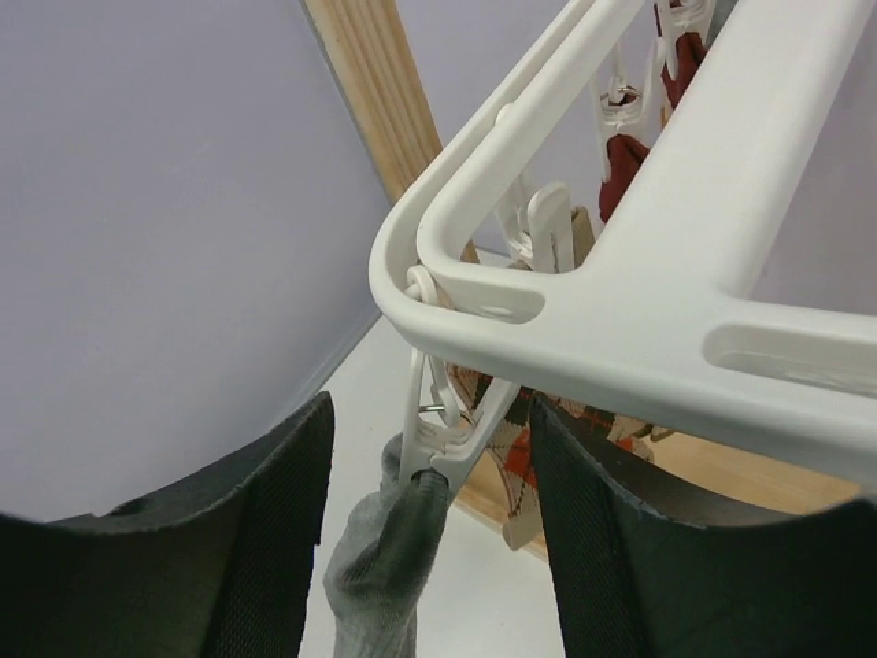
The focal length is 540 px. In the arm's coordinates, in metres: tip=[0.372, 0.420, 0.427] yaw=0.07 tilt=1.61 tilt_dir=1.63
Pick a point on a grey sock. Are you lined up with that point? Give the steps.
Grey sock: pixel (381, 561)
Going straight down, the gripper lands at: (429, 404)
Gap right in the picture ≈ -0.020 m
Gap up in the picture ≈ -0.033 m
Picture right, in the arm's axes = (cos(yaw), sin(yaw)) = (cos(0.07), sin(0.07)) = (0.998, 0.070)
Picture up, in the arm's axes = (-sin(yaw), cos(yaw)) = (-0.070, 0.998)
Move = gap right × picture right + gap up × picture up = -0.020 × (0.998, 0.070) + (-0.033) × (-0.070, 0.998) = (-0.018, -0.034) m
Goal = tip + move = (0.372, 0.420) + (-0.018, -0.034) = (0.354, 0.386) m
Distance to move = √((-0.018)² + (-0.034)²) = 0.038 m
Lined up (within 0.02 m)? 0.038 ≥ 0.02, so no
